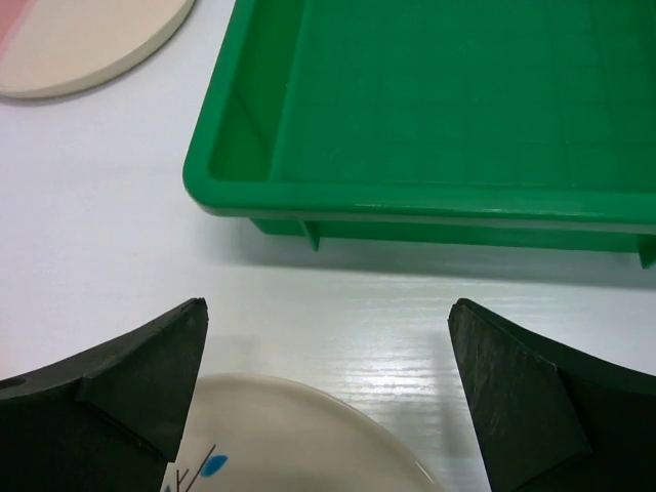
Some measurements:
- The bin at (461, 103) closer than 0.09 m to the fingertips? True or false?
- False.
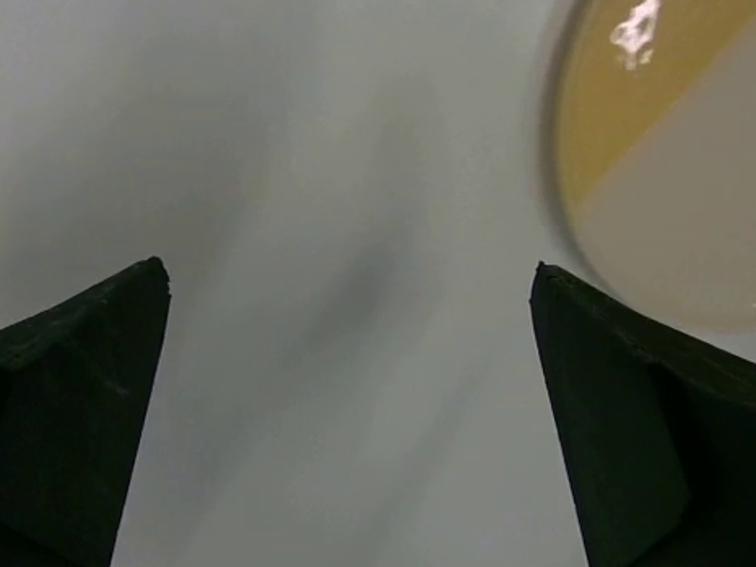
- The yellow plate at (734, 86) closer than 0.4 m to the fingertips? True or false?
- True.
